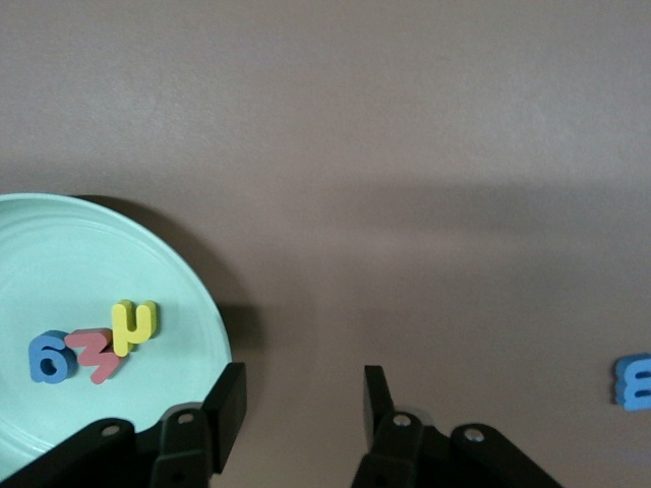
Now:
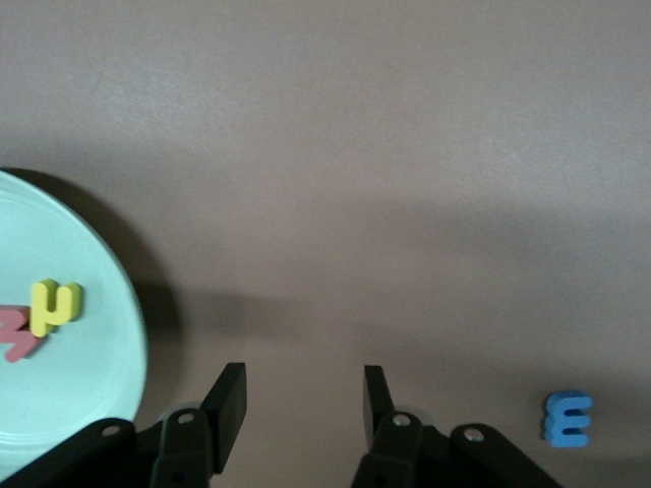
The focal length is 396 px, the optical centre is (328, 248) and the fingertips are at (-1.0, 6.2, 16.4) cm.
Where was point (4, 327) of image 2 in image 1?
[88, 351]
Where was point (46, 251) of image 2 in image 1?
[121, 272]
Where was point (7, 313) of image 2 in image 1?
[90, 336]
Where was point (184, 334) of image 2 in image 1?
[264, 341]
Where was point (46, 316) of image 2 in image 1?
[126, 335]
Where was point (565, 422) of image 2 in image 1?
[636, 385]
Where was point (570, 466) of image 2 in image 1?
[644, 426]
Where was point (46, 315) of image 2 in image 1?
[126, 334]
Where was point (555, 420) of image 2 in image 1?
[627, 383]
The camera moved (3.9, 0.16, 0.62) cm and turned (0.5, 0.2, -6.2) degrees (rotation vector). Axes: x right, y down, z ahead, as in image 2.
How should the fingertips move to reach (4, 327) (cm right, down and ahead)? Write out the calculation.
Match in image 1: (88, 351)
Lens distortion: small
Corrected for the turn = (88, 351) rotated by (-0.5, -0.2, 6.2) degrees = (76, 328)
Parallax in x = 76 - 4 = 72 px
Pixels from centre = 76 - 328 = -252 px
Depth = (focal length · move right - pixels from centre · move ahead) / parallax = (396 · 3.9 - (-252) · 0.62) / 72 = (1544.4 - (-156.24)) / 72 = 1700.64 / 72 = 23.6 cm
Right of the camera ≈ -19.6 cm
Down from the camera ≈ 4.8 cm
From the fingertips = (right, down, depth) - fingertips = (-19.6, 4.8, 23.6) - (-1.0, 6.2, 16.4) = (-18.6, -1.4, 7.2) cm
Between the fingers? no
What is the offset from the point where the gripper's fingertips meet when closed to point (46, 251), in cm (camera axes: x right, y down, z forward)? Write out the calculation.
Match in image 1: (121, 272)
Lens distortion: small
Corrected for the turn = (121, 272) rotated by (-0.5, -0.2, 6.2) degrees = (118, 253)
Parallax in x = 118 - 46 = 72 px
Pixels from centre = 118 - 328 = -210 px
Depth = (focal length · move right - pixels from centre · move ahead) / parallax = (396 · 3.9 - (-210) · 0.62) / 72 = (1544.4 - (-130.2)) / 72 = 1674.6 / 72 = 23.3 cm
Right of the camera ≈ -16.9 cm
Down from the camera ≈ 0.2 cm
From the fingertips = (right, down, depth) - fingertips = (-16.9, 0.2, 23.3) - (-1.0, 6.2, 16.4) = (-15.9, -6.0, 6.9) cm
Between the fingers? no
